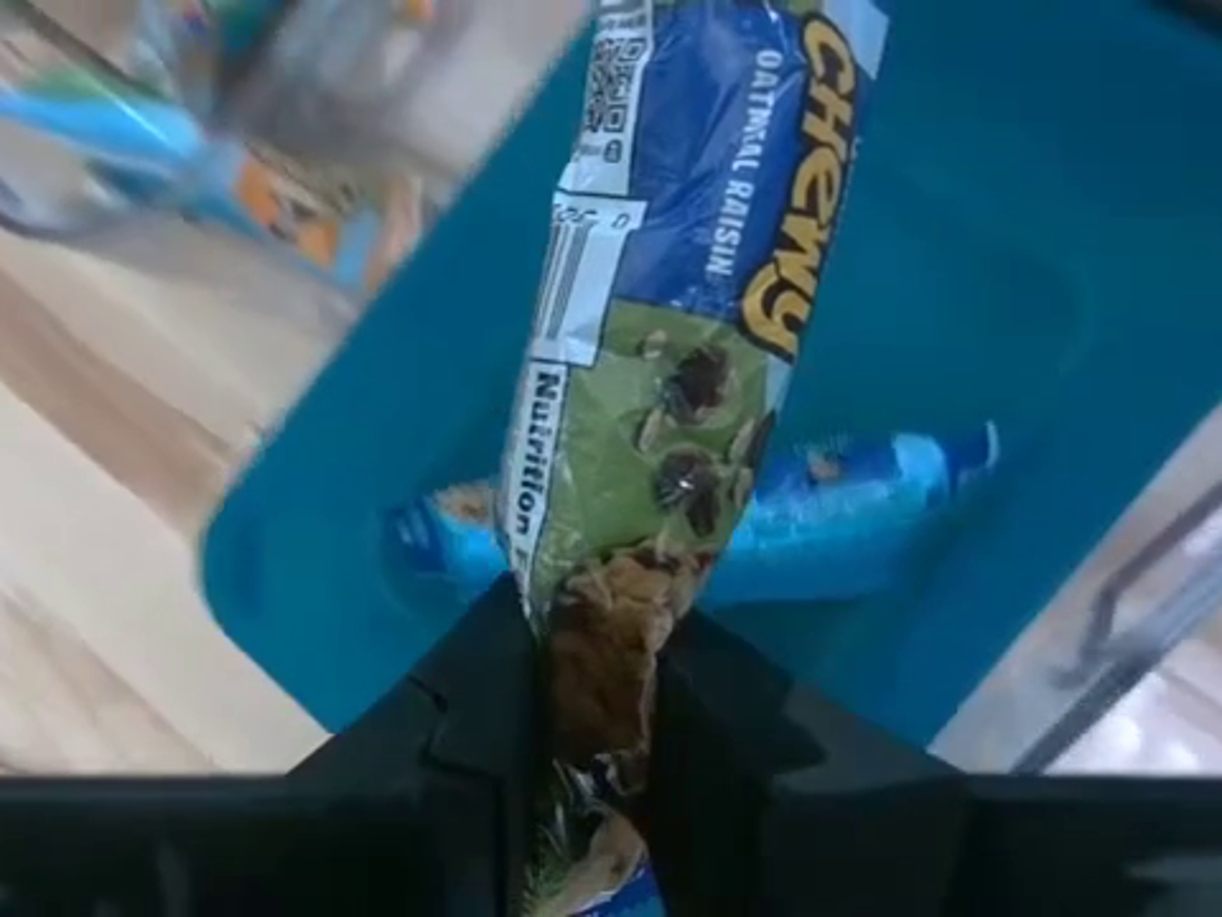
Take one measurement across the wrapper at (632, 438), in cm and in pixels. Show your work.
True span ≈ 2.6 cm
Edges: (514, 411), (757, 468)
Apparent span = √((757 − 514)² + (468 − 411)²) = 250 px
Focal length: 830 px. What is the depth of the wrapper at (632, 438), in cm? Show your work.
Depth = focal length × true span ÷ apparent span = 830 × 2.6 ÷ 250 = 8.6 cm
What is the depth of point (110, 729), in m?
0.24
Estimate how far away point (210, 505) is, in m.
0.24
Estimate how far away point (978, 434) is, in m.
0.18
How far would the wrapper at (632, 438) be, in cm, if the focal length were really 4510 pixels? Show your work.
Depth = focal length × true span ÷ apparent span = 4510 × 2.6 ÷ 250 = 46.9 cm
